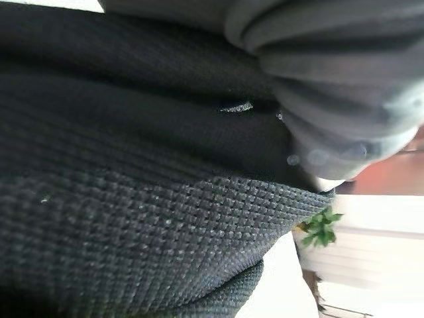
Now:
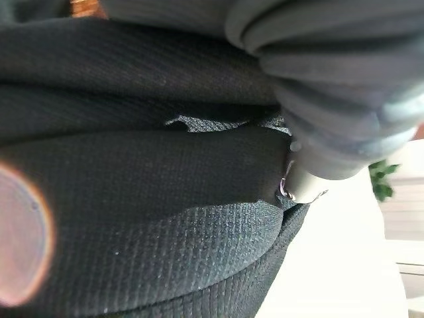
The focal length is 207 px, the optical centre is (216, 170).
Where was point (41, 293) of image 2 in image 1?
out of view
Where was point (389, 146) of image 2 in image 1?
on the gripper
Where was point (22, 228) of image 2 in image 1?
out of view
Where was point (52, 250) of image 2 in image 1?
out of view
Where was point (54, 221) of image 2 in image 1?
out of view
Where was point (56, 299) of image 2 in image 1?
out of view
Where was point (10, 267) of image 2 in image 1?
out of view
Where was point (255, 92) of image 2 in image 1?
on the gripper
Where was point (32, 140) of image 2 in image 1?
out of view
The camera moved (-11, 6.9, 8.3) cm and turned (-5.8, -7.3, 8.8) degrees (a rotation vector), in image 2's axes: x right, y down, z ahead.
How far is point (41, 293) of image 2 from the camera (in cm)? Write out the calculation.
Match in image 1: out of view, so can't triangulate
Estimated depth ≈ 5.1 cm
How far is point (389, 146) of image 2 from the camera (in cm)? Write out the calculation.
Match in image 1: it moves with the camera, so can't triangulate
Estimated depth ≈ 5.9 cm
